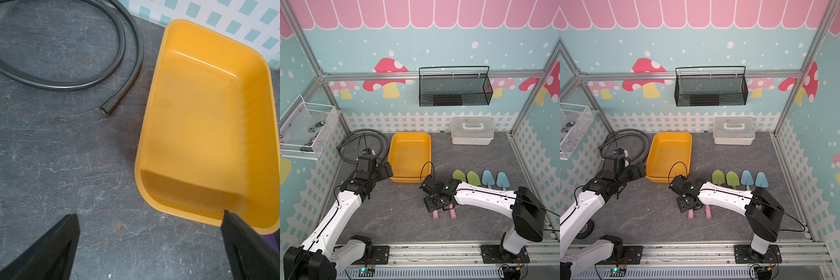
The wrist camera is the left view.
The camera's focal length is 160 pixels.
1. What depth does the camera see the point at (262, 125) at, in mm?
Roughly 305 mm.
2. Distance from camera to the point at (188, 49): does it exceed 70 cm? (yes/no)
No.
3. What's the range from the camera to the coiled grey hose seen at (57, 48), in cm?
Roughly 32.0 cm.
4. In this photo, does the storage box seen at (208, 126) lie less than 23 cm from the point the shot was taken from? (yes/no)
No.
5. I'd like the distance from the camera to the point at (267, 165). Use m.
Roughly 0.276 m.
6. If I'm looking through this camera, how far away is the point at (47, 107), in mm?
Roughly 282 mm.
